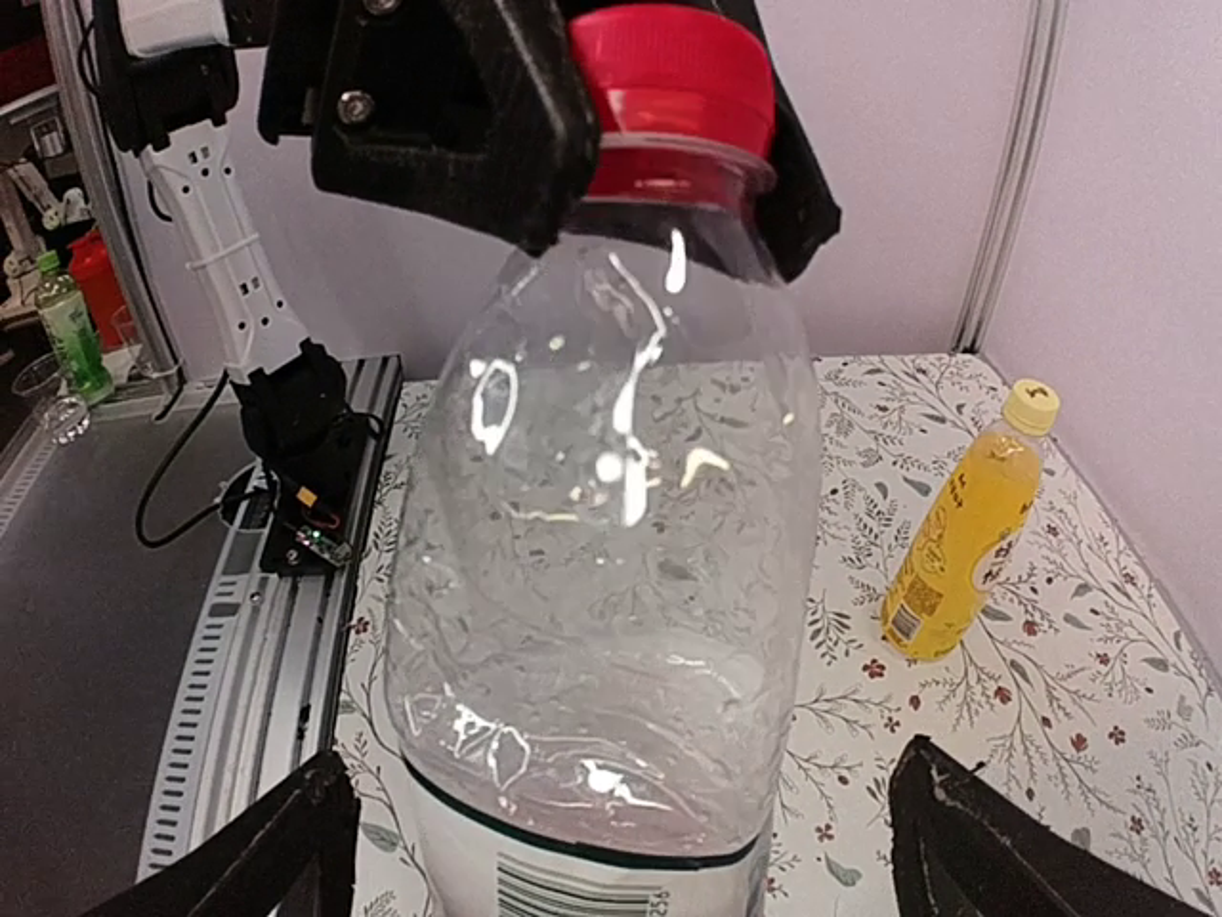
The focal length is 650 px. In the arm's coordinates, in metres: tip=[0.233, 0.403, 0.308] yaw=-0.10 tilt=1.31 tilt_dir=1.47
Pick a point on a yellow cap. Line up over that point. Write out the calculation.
Yellow cap: pixel (1033, 405)
Where the gripper would land: (621, 787)
Gap right in the picture: about 0.226 m
Gap up in the picture: about 0.205 m
Picture right, in the arm's axes = (cos(yaw), sin(yaw)) = (cos(-0.10), sin(-0.10)) = (0.995, -0.100)
Picture up, in the arm's axes = (-sin(yaw), cos(yaw)) = (0.100, 0.995)
Move = gap right * picture right + gap up * picture up = 0.226 * (0.995, -0.100) + 0.205 * (0.100, 0.995) = (0.245, 0.181) m
Goal = tip + move = (0.233, 0.403) + (0.245, 0.181) = (0.478, 0.584) m
Length of the move = sqrt(0.245^2 + 0.181^2) = 0.305 m
Lined up before the move (within 0.02 m)? 0.305 >= 0.02, so no
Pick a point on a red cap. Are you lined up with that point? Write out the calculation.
Red cap: pixel (669, 67)
Where the gripper would land: (621, 787)
Gap right in the picture: about 0.005 m
Gap up in the picture: about 0.041 m
Picture right, in the arm's axes = (cos(yaw), sin(yaw)) = (cos(-0.10), sin(-0.10)) = (0.995, -0.100)
Picture up, in the arm's axes = (-sin(yaw), cos(yaw)) = (0.100, 0.995)
Move = gap right * picture right + gap up * picture up = 0.005 * (0.995, -0.100) + 0.041 * (0.100, 0.995) = (0.009, 0.040) m
Goal = tip + move = (0.233, 0.403) + (0.009, 0.040) = (0.242, 0.443) m
Length of the move = sqrt(0.009^2 + 0.040^2) = 0.041 m
Lined up (within 0.02 m)? 0.041 >= 0.02, so no
